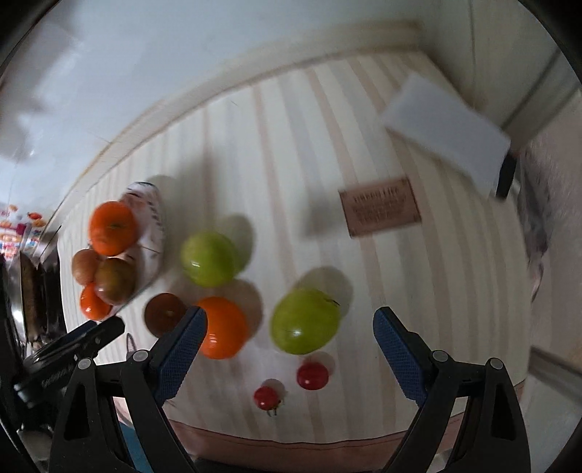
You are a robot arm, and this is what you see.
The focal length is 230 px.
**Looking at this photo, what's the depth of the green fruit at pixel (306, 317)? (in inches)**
The depth is 6.5in.

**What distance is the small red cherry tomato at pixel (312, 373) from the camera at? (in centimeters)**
Looks like 18.5cm.

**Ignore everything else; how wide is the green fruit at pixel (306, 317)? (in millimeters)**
It measures about 52mm.

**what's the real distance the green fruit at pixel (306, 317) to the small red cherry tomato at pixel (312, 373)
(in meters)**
approx 0.067m

